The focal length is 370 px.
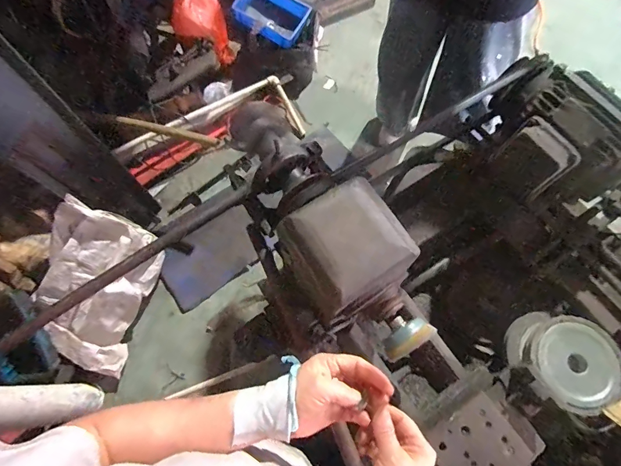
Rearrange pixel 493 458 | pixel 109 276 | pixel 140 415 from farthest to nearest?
pixel 109 276 → pixel 493 458 → pixel 140 415

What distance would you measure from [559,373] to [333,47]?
71.47 inches

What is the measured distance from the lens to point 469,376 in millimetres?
568

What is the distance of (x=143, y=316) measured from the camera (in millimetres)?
1454

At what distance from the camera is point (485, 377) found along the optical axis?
1.831ft

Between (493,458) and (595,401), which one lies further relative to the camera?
(595,401)

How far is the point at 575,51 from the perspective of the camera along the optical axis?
2.126 metres

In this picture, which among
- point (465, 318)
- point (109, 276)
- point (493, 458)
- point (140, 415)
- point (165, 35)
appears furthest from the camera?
point (165, 35)

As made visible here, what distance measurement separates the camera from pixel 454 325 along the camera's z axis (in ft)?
2.610

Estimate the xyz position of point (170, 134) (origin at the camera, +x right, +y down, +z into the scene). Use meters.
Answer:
(-0.617, -0.434, 1.612)

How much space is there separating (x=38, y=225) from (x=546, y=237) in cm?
169.5

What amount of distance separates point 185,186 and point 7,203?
2.069ft

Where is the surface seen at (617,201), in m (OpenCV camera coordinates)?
(0.628, -0.065, 0.750)

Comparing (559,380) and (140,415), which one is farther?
(559,380)

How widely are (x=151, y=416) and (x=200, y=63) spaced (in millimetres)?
1568

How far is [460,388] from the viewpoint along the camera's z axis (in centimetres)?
55.5

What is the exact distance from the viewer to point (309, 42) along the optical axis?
1774 millimetres

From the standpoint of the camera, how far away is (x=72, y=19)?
1.347 meters

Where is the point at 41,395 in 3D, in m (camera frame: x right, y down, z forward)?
(-0.782, 0.472, 1.063)

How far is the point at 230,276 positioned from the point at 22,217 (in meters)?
0.802

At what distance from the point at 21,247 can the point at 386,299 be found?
1.427 meters

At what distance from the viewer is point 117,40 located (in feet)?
4.986

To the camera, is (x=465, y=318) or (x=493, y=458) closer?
(x=493, y=458)
